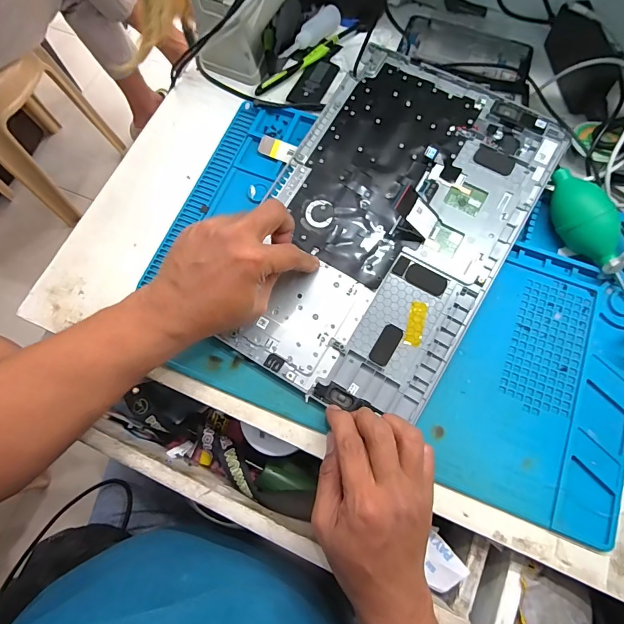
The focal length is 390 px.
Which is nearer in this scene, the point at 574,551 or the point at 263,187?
the point at 574,551

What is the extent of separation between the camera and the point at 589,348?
14.71 inches

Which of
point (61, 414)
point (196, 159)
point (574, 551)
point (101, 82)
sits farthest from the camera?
point (101, 82)

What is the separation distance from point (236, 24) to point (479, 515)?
0.537 metres

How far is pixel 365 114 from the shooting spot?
42.6 centimetres

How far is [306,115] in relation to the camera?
0.460 m

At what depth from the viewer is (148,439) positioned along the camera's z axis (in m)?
0.449

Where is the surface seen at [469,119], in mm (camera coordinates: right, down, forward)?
(166, -203, 412)

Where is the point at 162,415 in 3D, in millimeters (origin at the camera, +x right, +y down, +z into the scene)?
(-165, 114, 431)

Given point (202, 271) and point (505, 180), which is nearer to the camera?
point (202, 271)

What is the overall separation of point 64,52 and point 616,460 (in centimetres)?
215.1

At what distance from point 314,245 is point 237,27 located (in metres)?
0.251

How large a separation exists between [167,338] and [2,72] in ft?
3.356

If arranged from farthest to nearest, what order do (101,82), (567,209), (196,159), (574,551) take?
1. (101,82)
2. (196,159)
3. (567,209)
4. (574,551)

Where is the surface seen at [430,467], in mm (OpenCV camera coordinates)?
(96, 126, 317)

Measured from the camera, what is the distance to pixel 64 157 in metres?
1.466

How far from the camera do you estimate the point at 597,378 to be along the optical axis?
366 mm

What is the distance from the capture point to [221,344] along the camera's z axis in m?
0.383

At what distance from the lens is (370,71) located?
0.436 m

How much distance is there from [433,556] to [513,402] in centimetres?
15.9

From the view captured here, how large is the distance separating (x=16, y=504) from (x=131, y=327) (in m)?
1.115

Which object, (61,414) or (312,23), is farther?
(312,23)

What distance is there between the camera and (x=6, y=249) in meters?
1.382
